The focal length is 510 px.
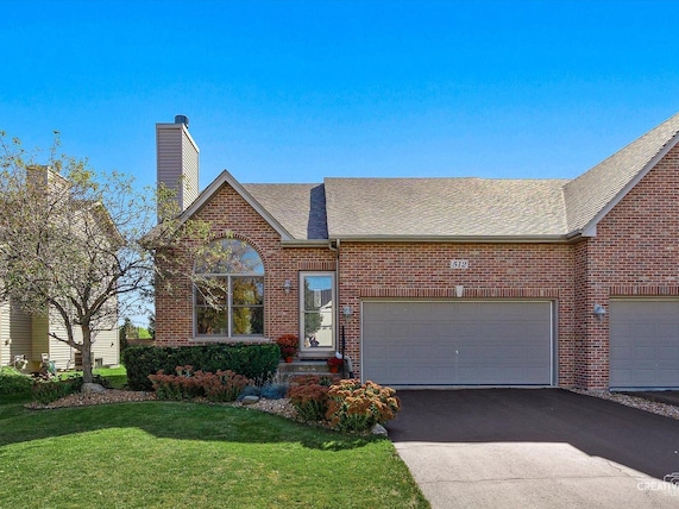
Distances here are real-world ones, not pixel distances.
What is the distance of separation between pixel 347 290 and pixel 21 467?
7.72 metres

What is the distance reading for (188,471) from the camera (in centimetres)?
604

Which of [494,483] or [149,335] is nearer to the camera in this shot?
[494,483]

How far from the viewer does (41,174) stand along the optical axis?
11.5 metres

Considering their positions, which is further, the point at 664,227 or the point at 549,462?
the point at 664,227

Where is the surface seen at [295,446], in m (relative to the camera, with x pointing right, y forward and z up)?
(-0.60, 6.94, -2.63)

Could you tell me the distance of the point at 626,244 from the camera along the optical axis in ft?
39.6

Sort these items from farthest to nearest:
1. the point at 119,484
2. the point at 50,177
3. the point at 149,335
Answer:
the point at 149,335 > the point at 50,177 > the point at 119,484

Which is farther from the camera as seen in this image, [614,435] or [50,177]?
[50,177]

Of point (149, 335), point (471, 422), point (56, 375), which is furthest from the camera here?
point (149, 335)

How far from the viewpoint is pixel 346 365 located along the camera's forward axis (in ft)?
40.2

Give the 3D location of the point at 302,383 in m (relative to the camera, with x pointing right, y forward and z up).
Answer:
(-0.67, 9.31, -2.37)

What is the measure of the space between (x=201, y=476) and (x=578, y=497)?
4.21m

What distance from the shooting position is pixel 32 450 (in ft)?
22.9

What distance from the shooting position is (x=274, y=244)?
43.3 feet

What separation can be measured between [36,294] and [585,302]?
12261 mm

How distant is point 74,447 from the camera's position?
23.0 feet

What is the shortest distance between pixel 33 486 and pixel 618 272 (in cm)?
1212

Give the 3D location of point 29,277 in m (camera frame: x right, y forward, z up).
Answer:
(-6.07, 10.00, -0.45)

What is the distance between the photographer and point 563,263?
12.8 m

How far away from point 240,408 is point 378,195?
26.8 ft

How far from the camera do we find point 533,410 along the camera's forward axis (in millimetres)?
9849

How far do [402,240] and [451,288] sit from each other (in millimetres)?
1712
